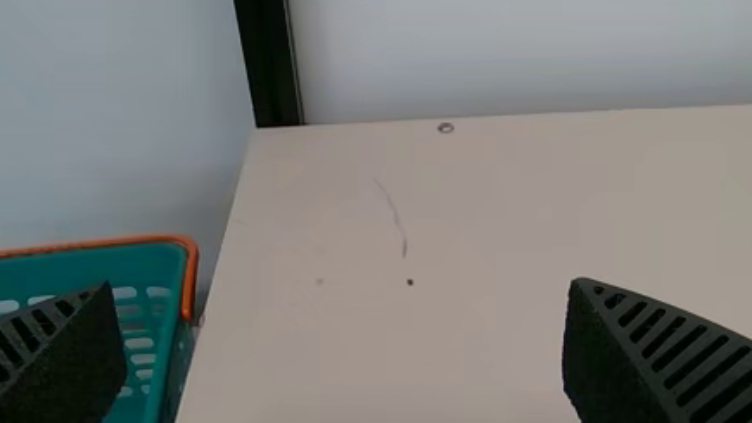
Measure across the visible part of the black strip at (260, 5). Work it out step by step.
True size ≈ 3.8 cm
Edge pixels: (236, 10), (284, 1)
Size in the image = √((284 − 236)² + (10 − 1)²) = 49 px
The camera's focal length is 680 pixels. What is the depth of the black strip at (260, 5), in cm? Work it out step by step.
Depth = focal length × true size / size in the image = 680 × 3.8 / 49 = 52.7 cm
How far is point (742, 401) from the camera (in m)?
0.086
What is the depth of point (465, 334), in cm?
39.6
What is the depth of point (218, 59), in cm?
59.5
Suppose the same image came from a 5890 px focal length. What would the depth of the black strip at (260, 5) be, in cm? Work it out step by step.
Depth = focal length × true size / size in the image = 5890 × 3.8 / 49 = 456.8 cm
